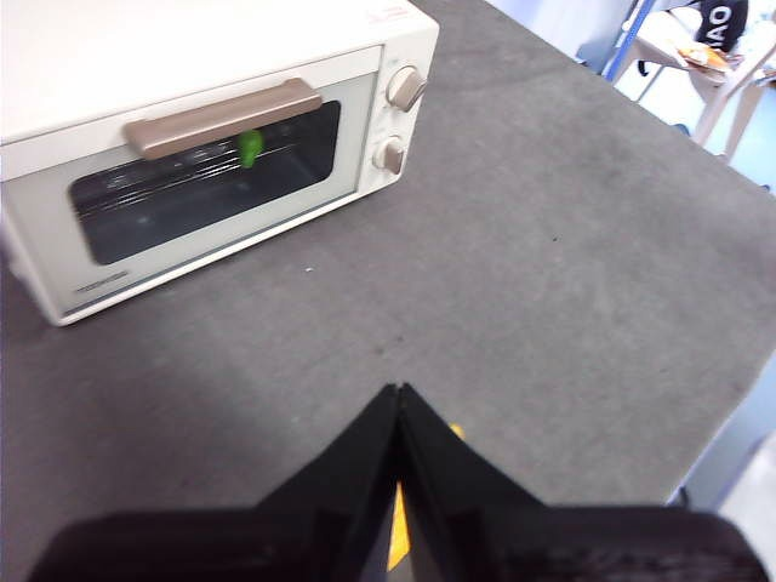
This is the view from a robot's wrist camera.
Should the TCP slide left or right to align with the oven at (217, 181)?

left

Still short of the oven at (217, 181) after the jaws advance 30 inches straight ahead? Answer yes or no.

no

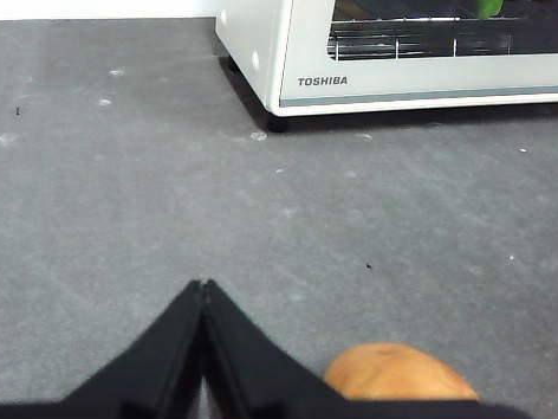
Should the TCP slide left or right to align with the orange-brown vegetable at (400, 373)?

right

Still short of the eggplant at (490, 0) after the jaws advance 30 inches straight ahead? Answer yes or no.

no

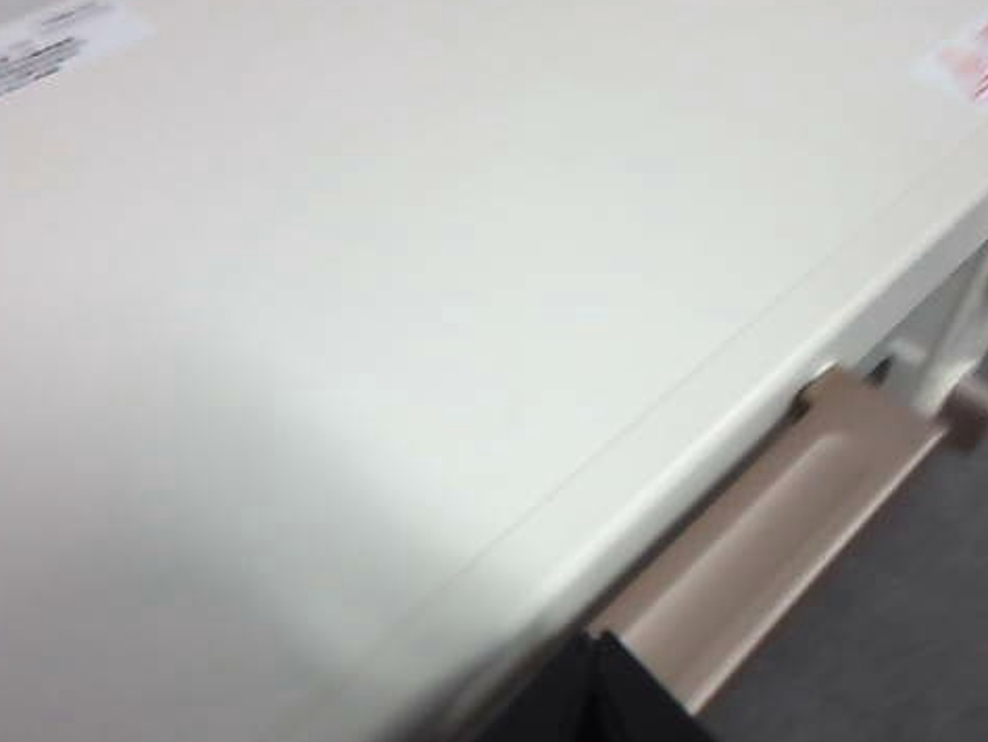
Should the TCP slide left or right to align with the handle at (774, 526)?

right

Still short of the handle at (774, 526) after the jaws advance 0.9 inches straight ahead? Answer yes or no.

yes

